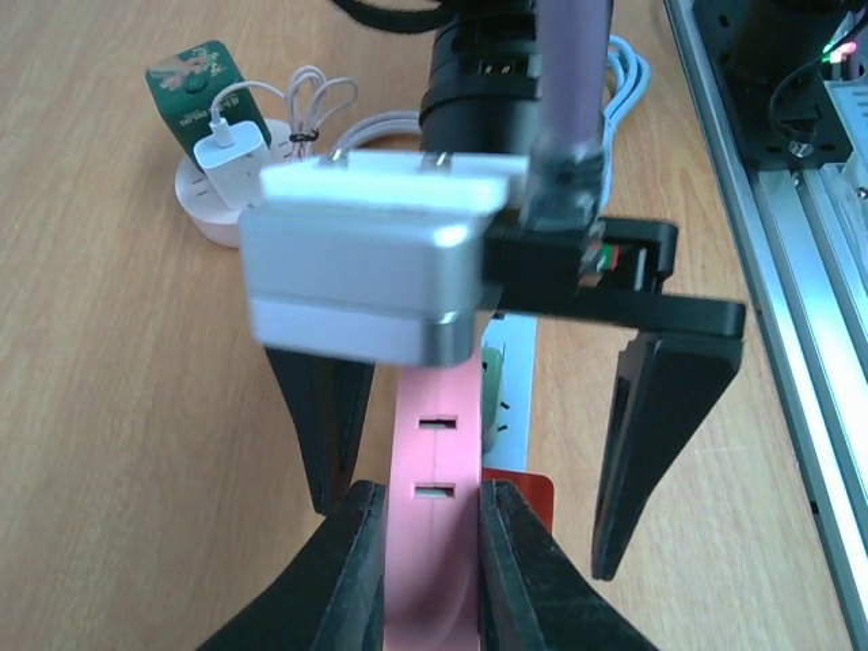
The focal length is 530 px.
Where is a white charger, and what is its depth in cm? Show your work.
Position in the image: (231, 155)
Endpoints: (210, 180), (266, 143)
Size in pixels = sqrt((266 - 210)^2 + (180 - 143)^2) = 67 px
Actual size: about 4.2 cm
Depth = focal length * actual size / size in pixels = 530 * 4.2 / 67 = 33.2 cm
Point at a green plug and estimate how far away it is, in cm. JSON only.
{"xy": [185, 82], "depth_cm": 33.5}
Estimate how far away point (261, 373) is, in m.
0.33
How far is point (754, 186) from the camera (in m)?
0.37
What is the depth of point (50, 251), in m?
0.40
